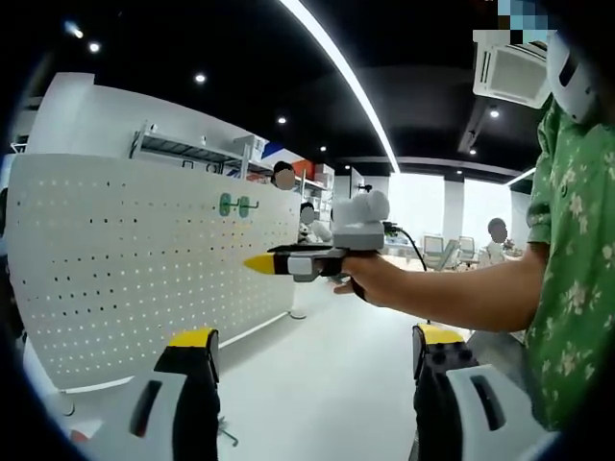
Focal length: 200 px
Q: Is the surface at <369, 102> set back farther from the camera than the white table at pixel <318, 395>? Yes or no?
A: Yes.
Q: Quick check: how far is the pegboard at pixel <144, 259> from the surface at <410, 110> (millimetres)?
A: Just about 3644 mm.
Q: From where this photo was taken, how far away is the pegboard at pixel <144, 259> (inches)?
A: 9.2 in.
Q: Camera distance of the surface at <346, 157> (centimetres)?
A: 518.6 cm or so.
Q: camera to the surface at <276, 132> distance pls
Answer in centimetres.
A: Depth: 378.4 cm.
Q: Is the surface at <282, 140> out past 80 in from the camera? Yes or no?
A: Yes.
